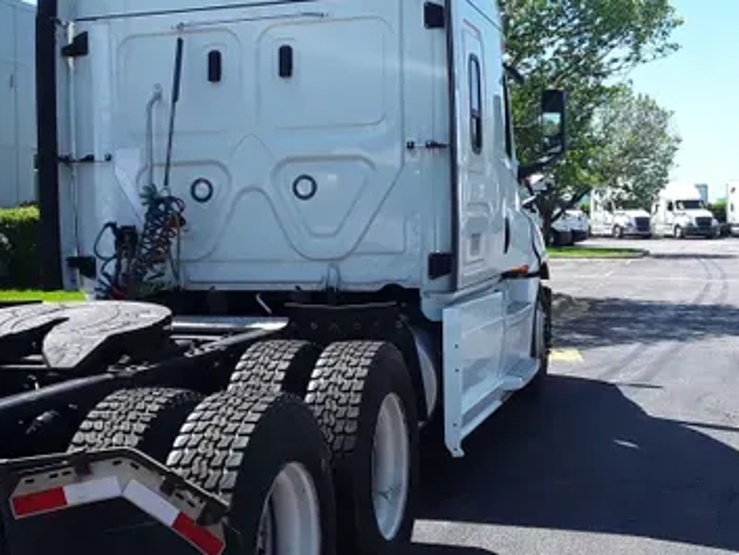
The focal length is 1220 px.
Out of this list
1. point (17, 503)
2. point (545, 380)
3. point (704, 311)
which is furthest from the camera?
point (704, 311)

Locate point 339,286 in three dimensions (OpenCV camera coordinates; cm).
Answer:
(-18, 5, 711)

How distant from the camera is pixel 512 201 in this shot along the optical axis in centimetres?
889

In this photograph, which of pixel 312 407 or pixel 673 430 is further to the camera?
pixel 673 430

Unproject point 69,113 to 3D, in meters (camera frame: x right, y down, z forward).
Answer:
(-1.82, -0.99, 7.32)

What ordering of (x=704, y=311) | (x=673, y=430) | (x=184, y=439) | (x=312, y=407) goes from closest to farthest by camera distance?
1. (x=184, y=439)
2. (x=312, y=407)
3. (x=673, y=430)
4. (x=704, y=311)

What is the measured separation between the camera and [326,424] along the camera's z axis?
196 inches

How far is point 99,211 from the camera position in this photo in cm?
736

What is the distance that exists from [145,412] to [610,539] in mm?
3024

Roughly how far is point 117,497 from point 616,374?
9.81 m

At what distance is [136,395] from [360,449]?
3.75ft

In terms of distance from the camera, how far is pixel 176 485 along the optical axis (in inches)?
126

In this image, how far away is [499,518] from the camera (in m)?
6.55

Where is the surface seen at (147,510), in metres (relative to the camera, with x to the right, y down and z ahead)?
(-0.58, 0.61, 3.16)

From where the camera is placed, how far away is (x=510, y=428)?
9.26 meters

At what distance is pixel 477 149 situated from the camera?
7.55m

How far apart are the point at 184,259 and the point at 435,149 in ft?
5.43

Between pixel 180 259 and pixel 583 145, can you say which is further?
pixel 583 145

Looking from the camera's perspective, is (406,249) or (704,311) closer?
(406,249)

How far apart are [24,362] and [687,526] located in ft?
11.4

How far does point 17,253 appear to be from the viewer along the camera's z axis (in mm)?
22225

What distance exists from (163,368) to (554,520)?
8.47ft

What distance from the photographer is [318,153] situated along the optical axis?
7074 millimetres
